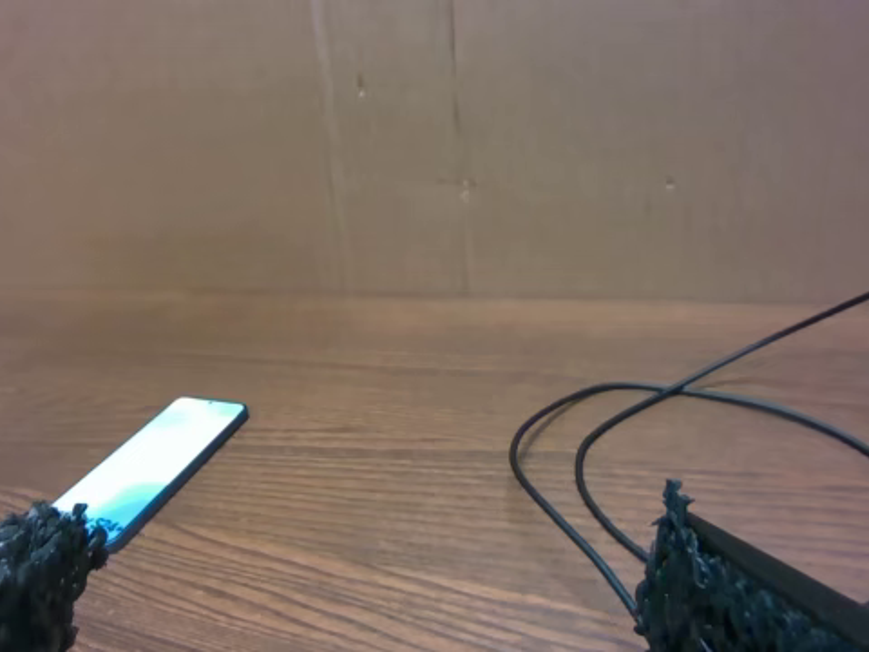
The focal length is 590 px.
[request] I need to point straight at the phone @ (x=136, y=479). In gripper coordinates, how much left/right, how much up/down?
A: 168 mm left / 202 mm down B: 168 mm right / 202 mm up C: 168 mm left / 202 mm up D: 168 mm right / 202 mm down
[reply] A
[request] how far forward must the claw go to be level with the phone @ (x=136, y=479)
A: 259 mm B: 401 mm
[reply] A
